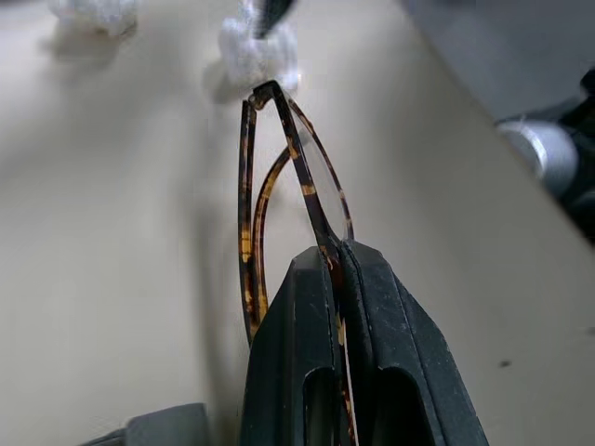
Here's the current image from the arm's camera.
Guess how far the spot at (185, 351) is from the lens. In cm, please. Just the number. 12.6
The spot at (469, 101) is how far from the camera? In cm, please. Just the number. 18.6
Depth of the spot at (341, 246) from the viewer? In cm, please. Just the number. 8.6
